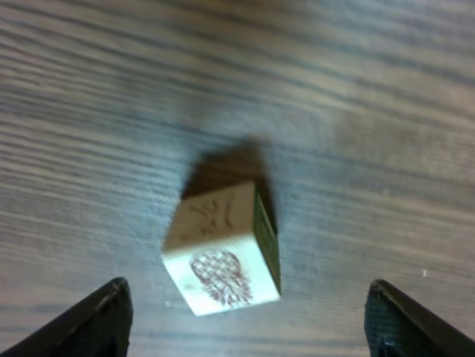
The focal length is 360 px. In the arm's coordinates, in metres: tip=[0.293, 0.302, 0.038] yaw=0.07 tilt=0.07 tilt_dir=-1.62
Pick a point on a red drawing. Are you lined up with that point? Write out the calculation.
Red drawing: at (214, 264)
Going straight down, the gripper lands at: (247, 262)
Error right in the picture ≈ -0.010 m
Error up in the picture ≈ -0.001 m
Picture right, in the arm's axes = (cos(yaw), sin(yaw)) = (cos(0.07), sin(0.07)) = (0.998, 0.070)
Picture up, in the arm's axes = (-sin(yaw), cos(yaw)) = (-0.070, 0.998)
Move = error right × picture right + error up × picture up = -0.010 × (0.998, 0.070) + (-0.001) × (-0.070, 0.998) = (-0.010, -0.002) m
Goal = tip + move = (0.293, 0.302) + (-0.010, -0.002) = (0.283, 0.300) m
Length of the move = √((-0.010)² + (-0.002)²) = 0.010 m
Lined up (within 0.02 m)? 0.010 < 0.02, so yes
